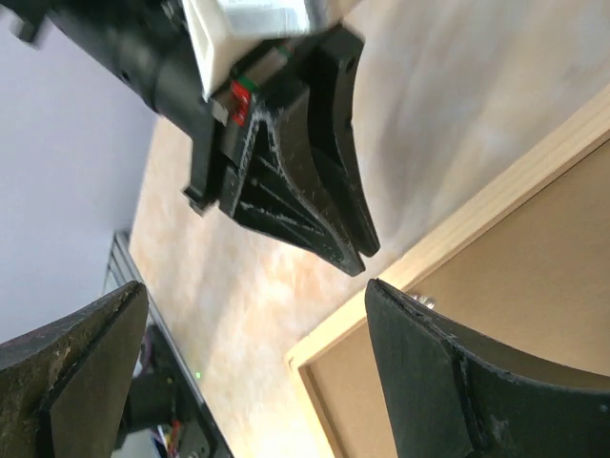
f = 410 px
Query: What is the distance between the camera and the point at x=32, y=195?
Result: Approx. 561mm.
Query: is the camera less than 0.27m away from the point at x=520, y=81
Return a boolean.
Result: True
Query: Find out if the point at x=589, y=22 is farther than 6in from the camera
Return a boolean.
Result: True
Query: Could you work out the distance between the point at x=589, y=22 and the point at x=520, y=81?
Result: Approx. 33mm.
